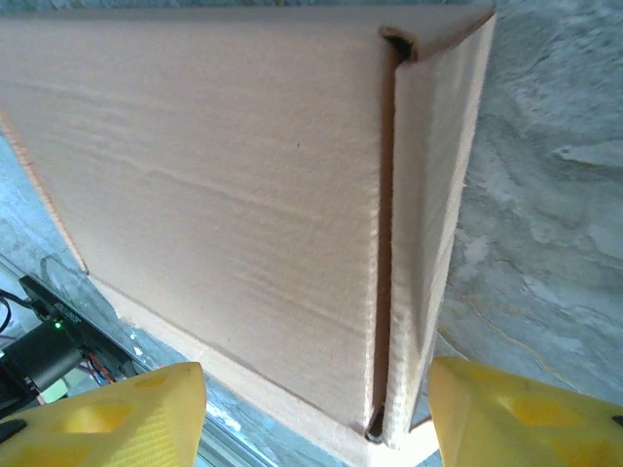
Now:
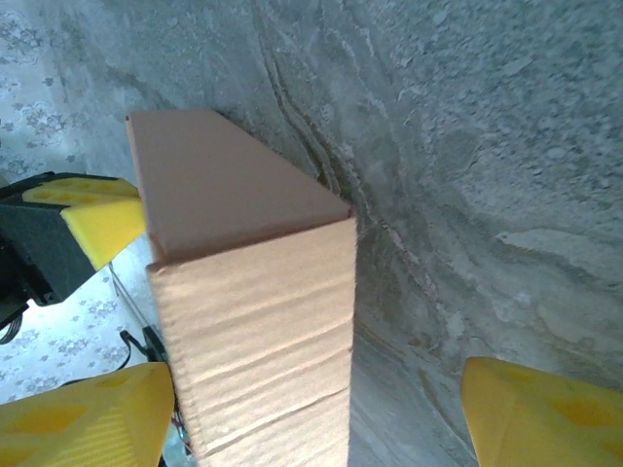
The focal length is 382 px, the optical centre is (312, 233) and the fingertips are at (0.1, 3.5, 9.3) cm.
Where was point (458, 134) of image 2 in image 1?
[526, 19]
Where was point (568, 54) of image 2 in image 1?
out of view
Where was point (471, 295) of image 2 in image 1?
[504, 217]
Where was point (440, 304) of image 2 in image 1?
[460, 229]
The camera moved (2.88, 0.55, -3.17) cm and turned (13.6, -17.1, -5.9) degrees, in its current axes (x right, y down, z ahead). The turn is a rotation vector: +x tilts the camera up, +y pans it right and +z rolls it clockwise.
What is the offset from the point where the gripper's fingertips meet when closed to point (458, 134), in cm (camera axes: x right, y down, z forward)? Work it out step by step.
Same point in image 1: (526, 19)
Lens distortion: small
Corrected for the turn = (526, 19) rotated by (-13.6, 17.1, 5.9) degrees = (697, 121)
Disparity in x = 697 − 458 = 239 px
Pixels from centre = 697 − 312 = 385 px
Depth = (focal length × move right − pixels from centre × move ahead) ÷ disparity = (382 × 2.88 − 385 × (-3.17)) ÷ 239 = (1100.16 − (-1220.45)) ÷ 239 = 2320.61 ÷ 239 = 9.7 cm
Right of the camera = (x − centre x) × depth ÷ focal length = (458 − 312) × 9.7 ÷ 382 = 3.7 cm
Down from the camera = (y − centre y) × depth ÷ focal length = (134 − 233) × 9.7 ÷ 382 = -2.5 cm
From the fingertips = (right, down, depth) − fingertips = (3.7, -2.5, 9.7) − (0.1, 3.5, 9.3) = (3.6, -6.0, 0.4) cm
Between the fingers? no
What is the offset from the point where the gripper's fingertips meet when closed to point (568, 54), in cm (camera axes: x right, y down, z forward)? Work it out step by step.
Same point in image 1: out of view, so can't triangulate
Depth ≈ 7.3 cm
Right of the camera = (x − centre x) × depth ÷ focal length = (568 − 312) × 7.3 ÷ 382 = 4.9 cm
Down from the camera = (y − centre y) × depth ÷ focal length = (54 − 233) × 7.3 ÷ 382 = -3.4 cm
From the fingertips = (right, down, depth) − fingertips = (4.9, -3.4, 7.3) − (0.1, 3.5, 9.3) = (4.8, -6.9, -2.0) cm
Between the fingers? no
